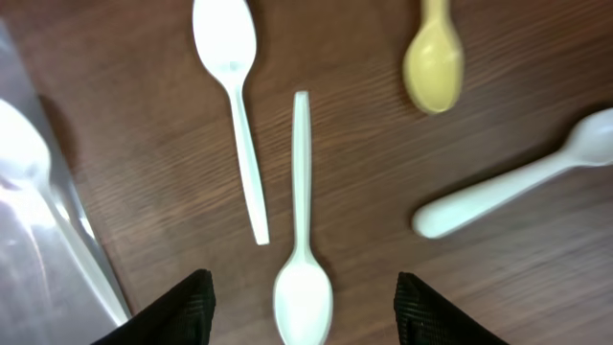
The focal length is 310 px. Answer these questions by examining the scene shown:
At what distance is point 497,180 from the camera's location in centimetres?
20.0

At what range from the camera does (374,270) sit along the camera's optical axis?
0.21m

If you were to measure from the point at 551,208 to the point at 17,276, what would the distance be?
35.8 centimetres

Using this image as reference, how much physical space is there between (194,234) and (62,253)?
0.09 m

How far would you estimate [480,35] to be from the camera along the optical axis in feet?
0.65

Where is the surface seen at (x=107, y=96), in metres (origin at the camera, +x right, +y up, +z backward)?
(-0.129, 0.050, -0.203)

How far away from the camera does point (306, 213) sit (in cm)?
20.4

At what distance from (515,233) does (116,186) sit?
26.7 cm

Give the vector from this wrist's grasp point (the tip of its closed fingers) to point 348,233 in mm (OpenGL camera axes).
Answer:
(30, -6, -111)

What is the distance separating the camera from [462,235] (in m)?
0.20

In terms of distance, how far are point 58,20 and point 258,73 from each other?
13.5 centimetres

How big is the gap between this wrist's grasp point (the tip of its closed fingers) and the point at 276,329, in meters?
0.14

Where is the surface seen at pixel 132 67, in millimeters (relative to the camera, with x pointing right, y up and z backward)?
(-112, 68, -202)

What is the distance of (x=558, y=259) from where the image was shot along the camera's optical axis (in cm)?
20.5

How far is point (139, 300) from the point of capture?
0.21m

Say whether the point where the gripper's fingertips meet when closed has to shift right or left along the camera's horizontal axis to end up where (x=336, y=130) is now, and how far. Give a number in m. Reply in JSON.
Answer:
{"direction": "right", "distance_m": 0.022}

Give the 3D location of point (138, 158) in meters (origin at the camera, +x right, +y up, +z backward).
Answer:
(-0.109, 0.009, -0.204)

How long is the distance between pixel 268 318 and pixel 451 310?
166mm

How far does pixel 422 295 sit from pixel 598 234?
21.1cm

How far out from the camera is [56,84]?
0.665ft

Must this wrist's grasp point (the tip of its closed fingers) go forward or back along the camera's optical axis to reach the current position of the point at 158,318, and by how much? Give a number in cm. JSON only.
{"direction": "back", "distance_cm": 3.2}

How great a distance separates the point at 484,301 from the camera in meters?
0.21
